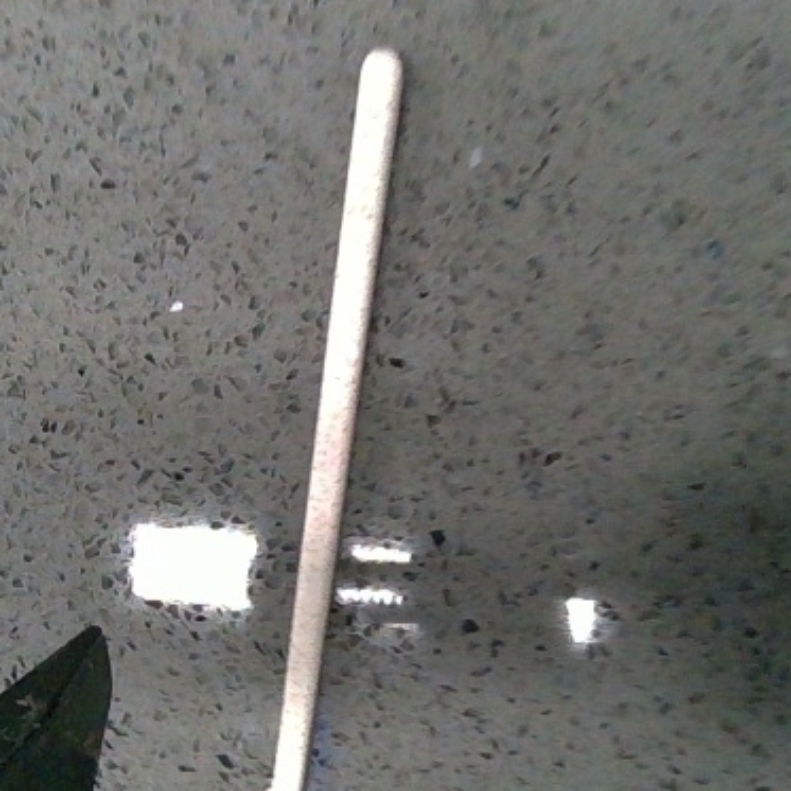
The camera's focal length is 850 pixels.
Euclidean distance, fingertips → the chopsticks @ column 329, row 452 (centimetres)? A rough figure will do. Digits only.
6

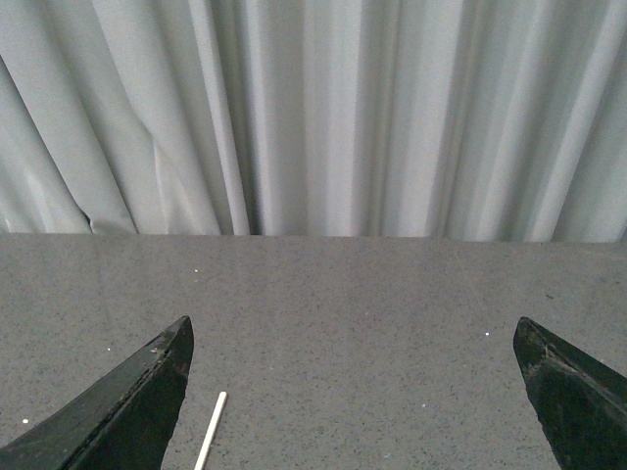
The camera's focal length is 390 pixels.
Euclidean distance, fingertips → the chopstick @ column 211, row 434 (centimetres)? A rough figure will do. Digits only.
33

